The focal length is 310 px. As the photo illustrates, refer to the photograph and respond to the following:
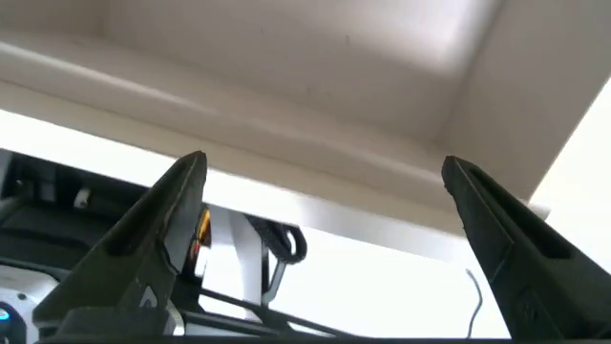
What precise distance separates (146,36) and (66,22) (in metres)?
0.06

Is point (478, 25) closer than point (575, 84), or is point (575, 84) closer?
point (575, 84)

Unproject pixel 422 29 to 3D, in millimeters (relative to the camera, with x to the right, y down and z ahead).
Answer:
(105, -125, 276)

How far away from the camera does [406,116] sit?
0.999ft

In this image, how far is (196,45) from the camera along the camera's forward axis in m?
0.28

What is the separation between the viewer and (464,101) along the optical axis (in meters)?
0.28

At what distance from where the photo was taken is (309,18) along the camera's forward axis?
0.27 meters

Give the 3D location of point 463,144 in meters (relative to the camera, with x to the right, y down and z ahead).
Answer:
(0.136, -0.022, 0.266)

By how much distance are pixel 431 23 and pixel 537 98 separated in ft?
0.39

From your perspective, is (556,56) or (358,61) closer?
(556,56)

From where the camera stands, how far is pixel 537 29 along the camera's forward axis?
21.3cm

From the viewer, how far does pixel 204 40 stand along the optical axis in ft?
0.92

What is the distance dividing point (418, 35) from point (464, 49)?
0.04 meters

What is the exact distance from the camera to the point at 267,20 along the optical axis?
0.900ft

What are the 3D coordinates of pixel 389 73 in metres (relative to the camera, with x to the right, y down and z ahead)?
(0.080, -0.091, 0.291)

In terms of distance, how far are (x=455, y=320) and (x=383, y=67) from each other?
0.83 metres

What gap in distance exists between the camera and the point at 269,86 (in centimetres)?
29.5

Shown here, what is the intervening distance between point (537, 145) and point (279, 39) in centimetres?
21.4

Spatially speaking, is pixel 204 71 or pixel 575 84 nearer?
pixel 575 84

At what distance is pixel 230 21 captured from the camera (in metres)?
0.28

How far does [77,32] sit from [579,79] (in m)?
0.35
